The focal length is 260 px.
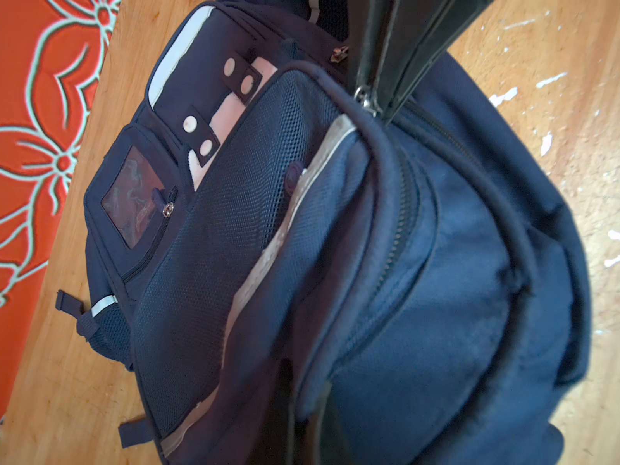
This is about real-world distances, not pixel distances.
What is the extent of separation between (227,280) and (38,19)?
1.514 ft

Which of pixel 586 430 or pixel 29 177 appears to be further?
pixel 29 177

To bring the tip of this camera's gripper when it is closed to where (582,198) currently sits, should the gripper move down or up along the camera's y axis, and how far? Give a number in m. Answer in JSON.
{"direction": "up", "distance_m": 0.071}

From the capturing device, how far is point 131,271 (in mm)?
281

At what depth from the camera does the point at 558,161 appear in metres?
0.20

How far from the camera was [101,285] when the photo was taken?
0.33 meters

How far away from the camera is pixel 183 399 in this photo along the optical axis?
0.590ft

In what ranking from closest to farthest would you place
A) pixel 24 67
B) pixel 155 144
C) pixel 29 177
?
pixel 155 144 → pixel 24 67 → pixel 29 177

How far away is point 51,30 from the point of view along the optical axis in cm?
33.6

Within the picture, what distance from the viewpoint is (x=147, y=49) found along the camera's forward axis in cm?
35.6

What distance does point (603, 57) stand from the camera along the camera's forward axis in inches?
7.74

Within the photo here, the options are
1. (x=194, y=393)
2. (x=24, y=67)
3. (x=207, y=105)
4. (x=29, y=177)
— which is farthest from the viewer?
(x=29, y=177)

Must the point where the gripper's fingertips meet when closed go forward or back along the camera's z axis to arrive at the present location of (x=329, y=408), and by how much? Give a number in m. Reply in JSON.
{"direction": "back", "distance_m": 0.024}

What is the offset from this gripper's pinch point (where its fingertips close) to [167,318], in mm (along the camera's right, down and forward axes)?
(-98, 10, 90)

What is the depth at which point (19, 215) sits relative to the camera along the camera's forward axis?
0.36 metres

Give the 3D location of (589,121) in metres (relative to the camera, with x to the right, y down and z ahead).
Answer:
(0.203, -0.076, 0.197)

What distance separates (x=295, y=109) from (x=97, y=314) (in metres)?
0.37

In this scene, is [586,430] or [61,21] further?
[61,21]

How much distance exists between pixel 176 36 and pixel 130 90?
0.15 m

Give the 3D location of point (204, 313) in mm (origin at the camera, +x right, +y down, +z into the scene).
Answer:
(-69, 49, 166)

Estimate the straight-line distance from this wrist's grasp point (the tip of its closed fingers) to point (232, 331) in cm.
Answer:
4.7

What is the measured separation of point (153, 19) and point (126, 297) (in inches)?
14.28

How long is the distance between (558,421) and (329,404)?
0.717 feet

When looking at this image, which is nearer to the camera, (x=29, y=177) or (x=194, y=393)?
(x=194, y=393)

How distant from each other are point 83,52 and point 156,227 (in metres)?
0.33

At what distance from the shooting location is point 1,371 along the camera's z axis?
0.39 metres

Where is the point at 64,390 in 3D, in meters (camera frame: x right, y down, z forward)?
(-0.349, 0.209, 0.357)
